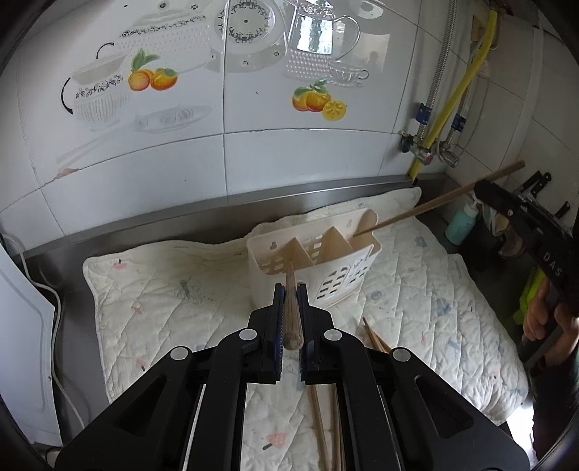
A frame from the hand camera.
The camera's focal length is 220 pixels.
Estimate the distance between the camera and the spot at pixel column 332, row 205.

around 43.4 cm

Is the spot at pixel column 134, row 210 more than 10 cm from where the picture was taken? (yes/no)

yes

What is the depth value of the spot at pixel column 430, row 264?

around 44.8 cm

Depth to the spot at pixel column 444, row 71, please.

around 31.2 cm

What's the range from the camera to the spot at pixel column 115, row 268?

around 29.6 cm

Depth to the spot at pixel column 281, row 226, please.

around 39.4 cm

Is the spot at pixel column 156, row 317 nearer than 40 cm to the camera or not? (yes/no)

yes

